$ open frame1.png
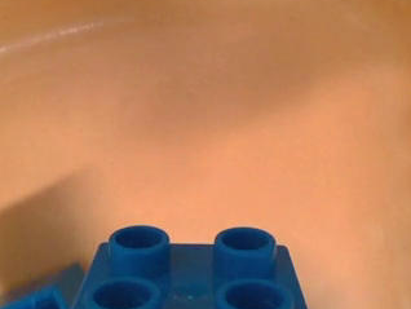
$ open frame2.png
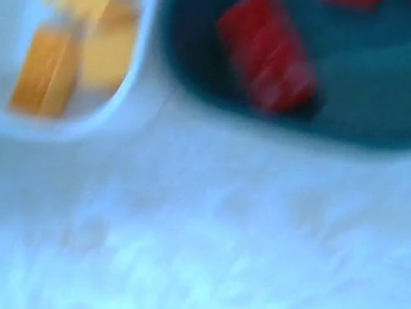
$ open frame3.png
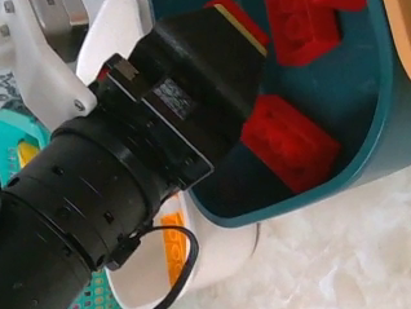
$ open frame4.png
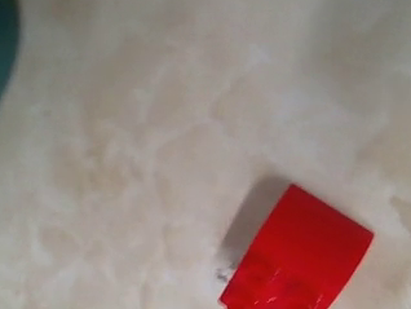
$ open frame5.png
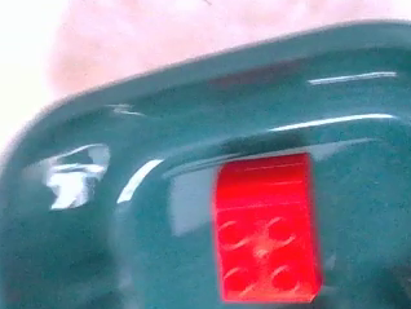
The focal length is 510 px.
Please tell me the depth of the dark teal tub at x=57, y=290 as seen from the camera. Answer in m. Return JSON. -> {"estimate_m": 0.181}
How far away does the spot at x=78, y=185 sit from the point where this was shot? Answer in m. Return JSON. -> {"estimate_m": 0.177}
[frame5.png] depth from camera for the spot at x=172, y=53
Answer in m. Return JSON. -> {"estimate_m": 0.202}
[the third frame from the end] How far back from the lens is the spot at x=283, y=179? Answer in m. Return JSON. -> {"estimate_m": 0.300}
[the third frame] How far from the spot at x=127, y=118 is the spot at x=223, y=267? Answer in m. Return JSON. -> {"estimate_m": 0.158}
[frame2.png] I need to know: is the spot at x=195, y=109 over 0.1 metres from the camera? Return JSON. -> {"estimate": true}
